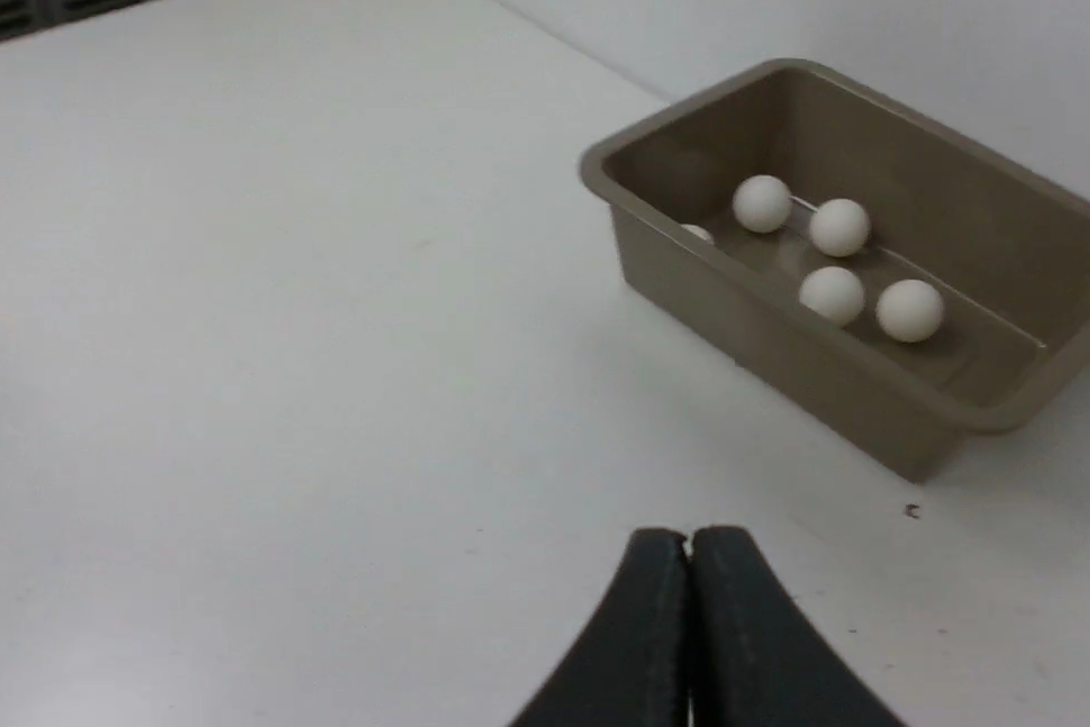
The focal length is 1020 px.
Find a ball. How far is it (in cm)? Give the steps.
Position in the image: (908, 307)
Edges: (875, 310), (943, 310)
Span in the image = 943 − 875 = 68 px
Real span ≈ 4.1 cm
Distance from the camera = focal length × real span ÷ span in the image = 1020 × 4.1 ÷ 68 = 61.5 cm
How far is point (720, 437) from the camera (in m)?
0.59
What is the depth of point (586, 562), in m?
0.52
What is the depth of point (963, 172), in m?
0.66
